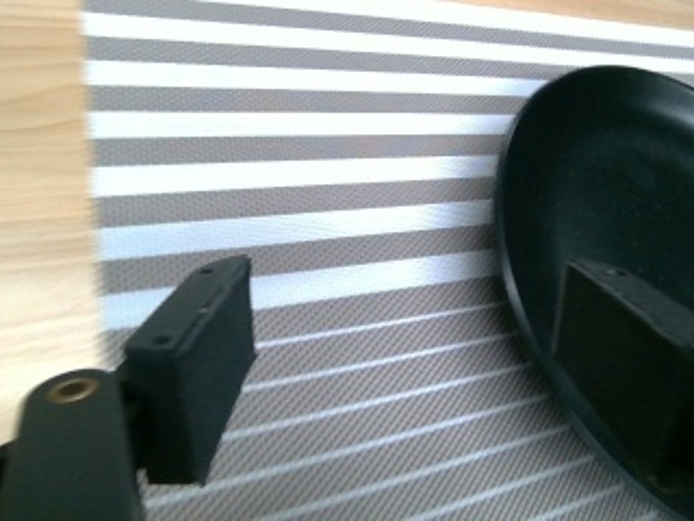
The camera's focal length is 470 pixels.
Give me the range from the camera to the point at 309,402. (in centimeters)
Around 15.4cm.
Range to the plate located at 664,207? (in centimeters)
Around 22.5cm.
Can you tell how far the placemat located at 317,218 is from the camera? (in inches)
Around 7.0in.
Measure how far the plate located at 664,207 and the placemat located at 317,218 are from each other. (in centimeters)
Around 17.5cm.
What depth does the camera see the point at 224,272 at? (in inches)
Around 3.7in.
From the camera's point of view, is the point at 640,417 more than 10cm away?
No.
